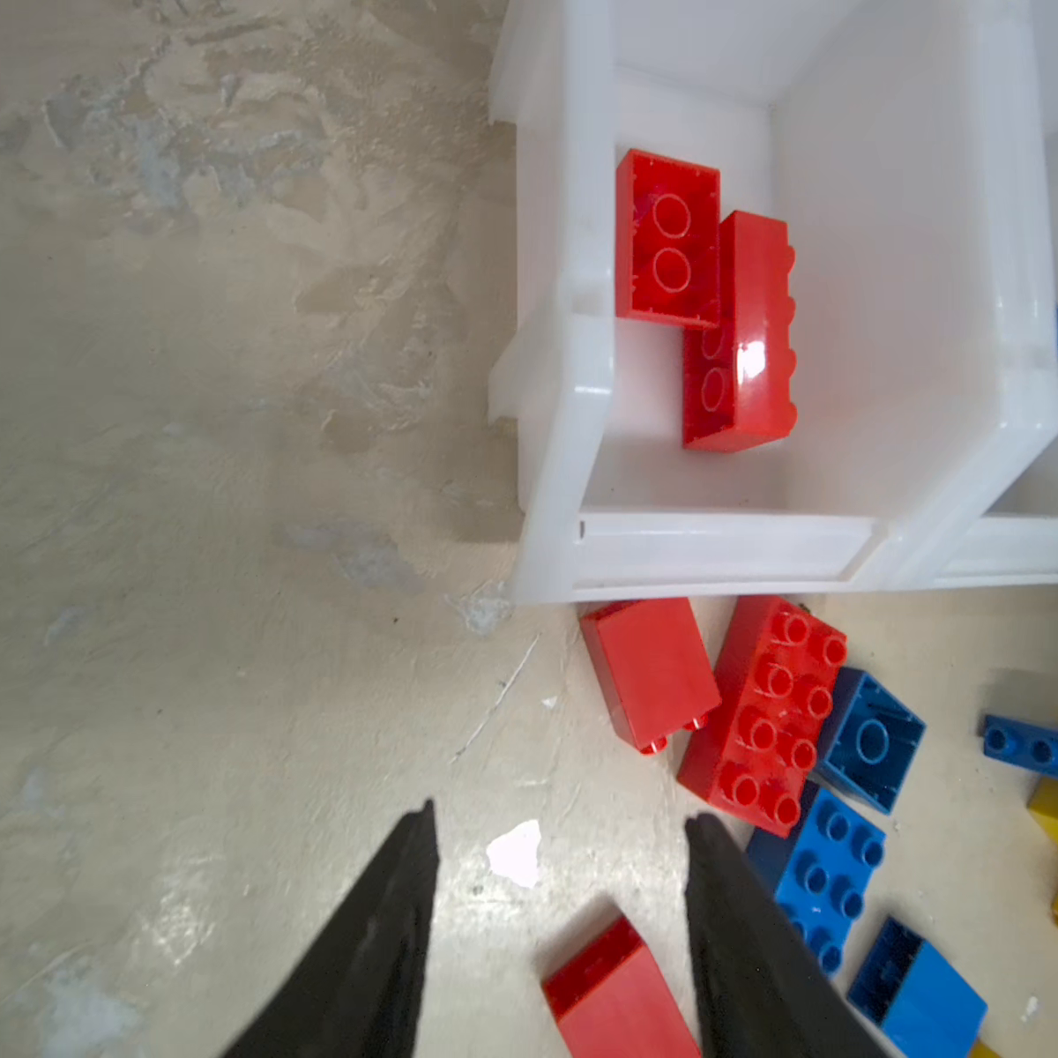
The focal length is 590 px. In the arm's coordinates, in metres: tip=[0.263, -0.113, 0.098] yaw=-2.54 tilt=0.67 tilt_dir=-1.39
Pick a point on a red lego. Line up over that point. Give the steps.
Red lego: at (619, 994)
Spot straight below the gripper: (467, 737)
Offset right in the image ≈ 0.043 m
Offset up in the image ≈ -0.066 m
Image right, in the arm's axes = (cos(yaw), sin(yaw)) = (cos(-2.54), sin(-2.54)) = (-0.824, -0.566)
Image up, in the arm's axes = (-sin(yaw), cos(yaw)) = (0.566, -0.824)
Move = offset right * image right + offset up * image up = 0.043 * (-0.824, -0.566) + (-0.066) * (0.566, -0.824) = (-0.073, 0.030) m
New position = tip + move = (0.263, -0.113) + (-0.073, 0.030) = (0.190, -0.083) m
Length of the move = sqrt((-0.073)^2 + 0.030^2) = 0.079 m
Lined up to begin with (within 0.02 m)? 0.079 >= 0.02, so no
